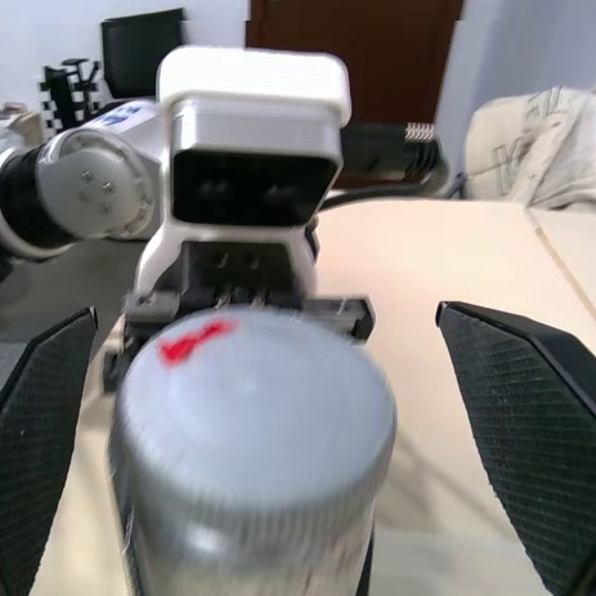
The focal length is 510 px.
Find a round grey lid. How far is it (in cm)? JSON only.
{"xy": [254, 412], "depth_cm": 7.6}
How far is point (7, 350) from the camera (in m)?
0.074
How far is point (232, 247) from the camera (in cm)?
15.9
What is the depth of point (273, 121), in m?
0.116
